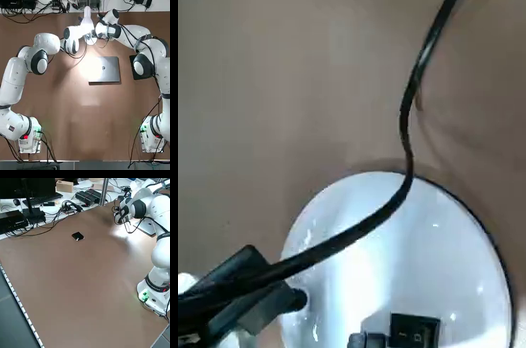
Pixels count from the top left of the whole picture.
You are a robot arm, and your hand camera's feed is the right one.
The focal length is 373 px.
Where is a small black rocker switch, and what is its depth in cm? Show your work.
Location: (413, 331)
Edges: (389, 330), (438, 336)
Apparent span = √((438 - 389)² + (336 - 330)²) = 49 px
Real span ≈ 2.5 cm
Depth = focal length · real span / apparent span = 373 · 2.5 / 49 = 19.0 cm
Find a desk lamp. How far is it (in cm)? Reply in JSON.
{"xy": [400, 266], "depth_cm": 18.4}
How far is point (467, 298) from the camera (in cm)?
16.7
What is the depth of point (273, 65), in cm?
25.2
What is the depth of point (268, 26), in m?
0.256
